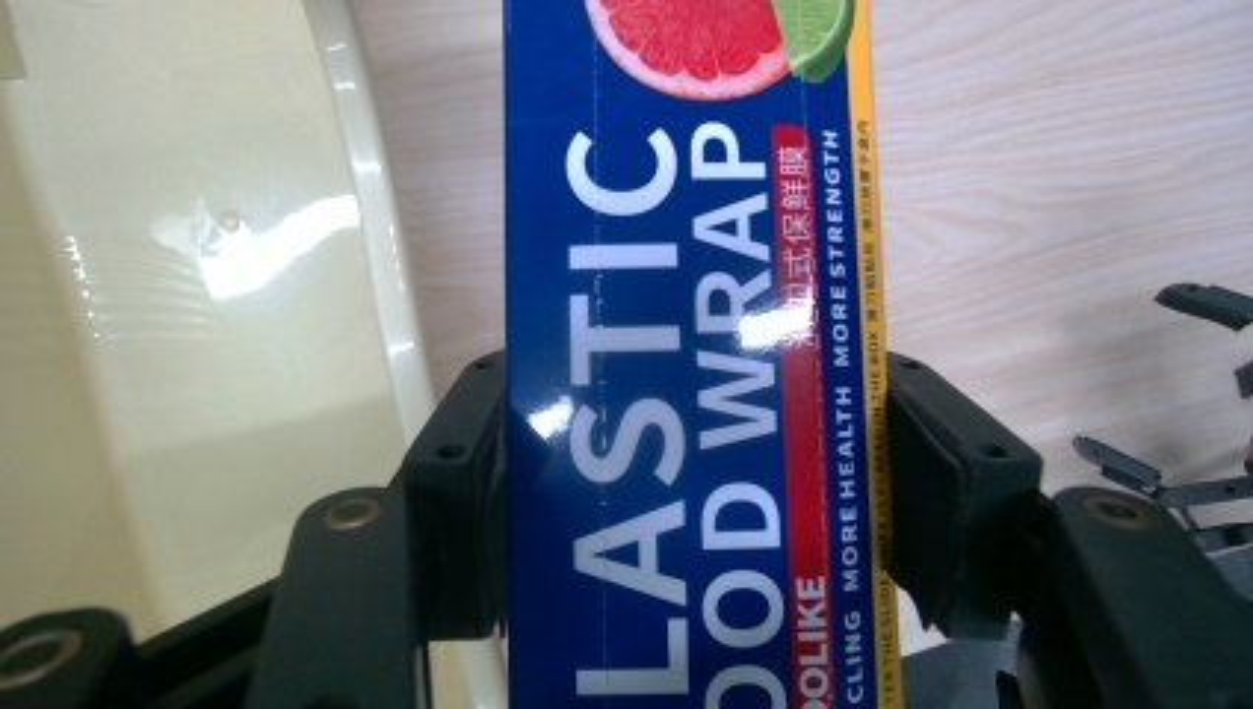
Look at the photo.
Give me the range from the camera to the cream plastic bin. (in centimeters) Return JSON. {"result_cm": 28.8}
